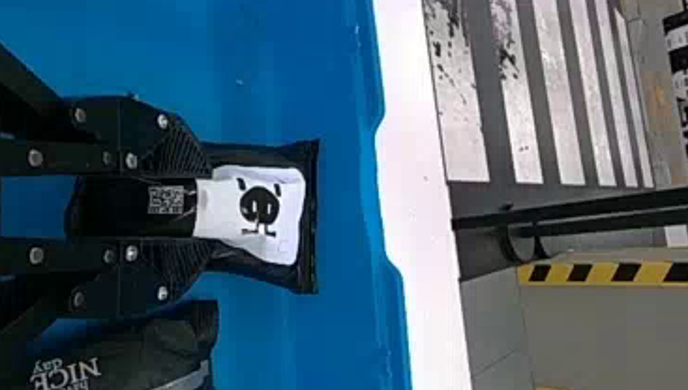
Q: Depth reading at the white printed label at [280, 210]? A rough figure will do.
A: 19 cm
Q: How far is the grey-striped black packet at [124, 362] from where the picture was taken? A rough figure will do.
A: 16 cm
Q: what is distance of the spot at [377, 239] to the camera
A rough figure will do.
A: 22 cm
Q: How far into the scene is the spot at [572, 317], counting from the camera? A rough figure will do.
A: 198 cm
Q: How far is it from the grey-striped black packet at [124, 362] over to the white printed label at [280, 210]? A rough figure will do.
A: 9 cm
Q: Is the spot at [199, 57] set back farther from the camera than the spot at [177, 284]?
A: yep
